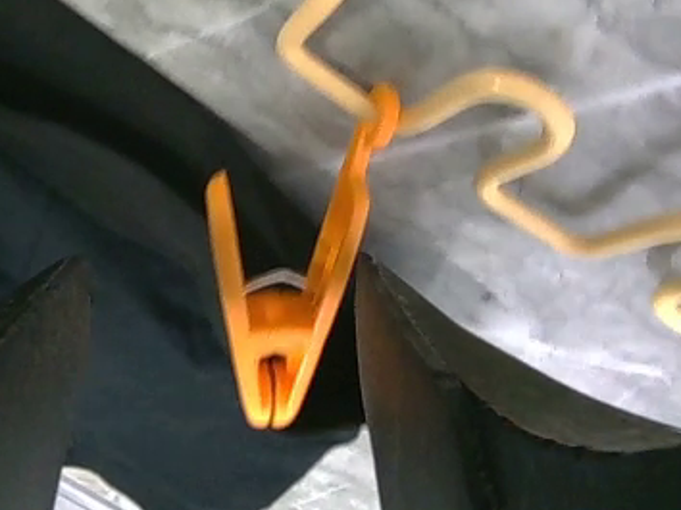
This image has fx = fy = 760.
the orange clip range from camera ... 15.6 cm
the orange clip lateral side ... right
